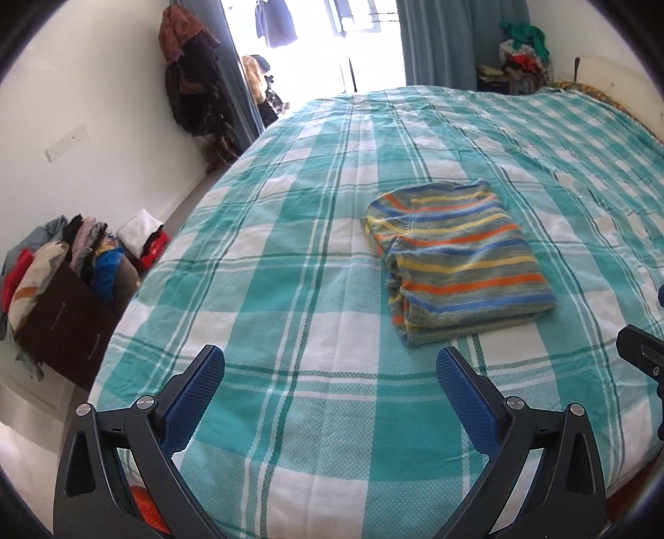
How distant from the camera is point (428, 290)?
242 mm

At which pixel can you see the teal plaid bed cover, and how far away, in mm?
[291,290], 315 mm

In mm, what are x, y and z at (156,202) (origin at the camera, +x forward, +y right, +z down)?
(1605, -1336, -561)

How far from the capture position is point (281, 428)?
0.193 metres

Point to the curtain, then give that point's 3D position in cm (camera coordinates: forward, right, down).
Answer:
[232, 77], at (176.1, -91.2, -187.2)

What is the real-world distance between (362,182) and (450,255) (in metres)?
0.253

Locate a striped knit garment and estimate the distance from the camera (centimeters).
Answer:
[457, 257], 26.3 centimeters

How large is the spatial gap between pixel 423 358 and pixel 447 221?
0.653ft

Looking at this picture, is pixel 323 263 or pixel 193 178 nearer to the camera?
pixel 323 263

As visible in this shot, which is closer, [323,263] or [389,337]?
[389,337]

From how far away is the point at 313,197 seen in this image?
452 mm

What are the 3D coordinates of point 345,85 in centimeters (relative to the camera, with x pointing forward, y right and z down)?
(207.2, 17.3, -192.8)

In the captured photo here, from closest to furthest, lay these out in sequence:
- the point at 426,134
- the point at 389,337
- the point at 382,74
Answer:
the point at 389,337 → the point at 426,134 → the point at 382,74

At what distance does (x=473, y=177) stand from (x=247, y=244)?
42.6cm

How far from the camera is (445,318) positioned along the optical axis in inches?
8.62

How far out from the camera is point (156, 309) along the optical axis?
34.1cm

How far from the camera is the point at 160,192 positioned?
1.631 meters

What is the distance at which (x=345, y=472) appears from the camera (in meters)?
0.153

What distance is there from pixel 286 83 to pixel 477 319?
3138mm

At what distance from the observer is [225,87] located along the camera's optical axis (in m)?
1.721
